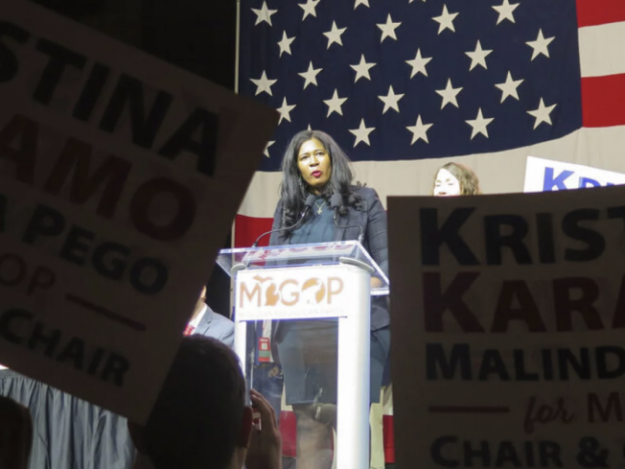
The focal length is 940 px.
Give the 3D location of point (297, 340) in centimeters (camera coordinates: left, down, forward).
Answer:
(4, 31, 280)

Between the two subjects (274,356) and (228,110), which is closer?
(228,110)

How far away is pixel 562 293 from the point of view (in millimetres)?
993

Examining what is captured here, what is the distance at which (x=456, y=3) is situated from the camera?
574 centimetres

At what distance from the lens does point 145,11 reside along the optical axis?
5.60 m

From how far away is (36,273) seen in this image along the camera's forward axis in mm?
974

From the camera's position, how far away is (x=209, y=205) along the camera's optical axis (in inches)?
37.9

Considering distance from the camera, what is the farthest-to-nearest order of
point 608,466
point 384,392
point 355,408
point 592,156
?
point 592,156 > point 384,392 > point 355,408 > point 608,466

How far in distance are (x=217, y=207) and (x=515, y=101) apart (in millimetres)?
4719

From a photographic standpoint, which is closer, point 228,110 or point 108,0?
point 228,110

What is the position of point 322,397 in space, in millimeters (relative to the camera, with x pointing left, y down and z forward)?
(-30, 478, 2755)

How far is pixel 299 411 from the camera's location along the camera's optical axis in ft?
9.13

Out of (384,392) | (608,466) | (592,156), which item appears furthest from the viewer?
(592,156)

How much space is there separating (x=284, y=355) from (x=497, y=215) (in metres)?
1.87

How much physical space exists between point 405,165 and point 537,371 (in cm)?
484

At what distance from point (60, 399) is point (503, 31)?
11.1 feet

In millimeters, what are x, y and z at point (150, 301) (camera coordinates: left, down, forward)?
(162, 67, 952)

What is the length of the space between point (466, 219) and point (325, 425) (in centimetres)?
183

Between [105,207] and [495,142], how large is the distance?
15.6ft

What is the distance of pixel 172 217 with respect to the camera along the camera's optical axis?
965 mm

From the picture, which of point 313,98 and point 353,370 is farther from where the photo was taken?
point 313,98

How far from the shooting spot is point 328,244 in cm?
281

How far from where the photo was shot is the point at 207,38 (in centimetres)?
626
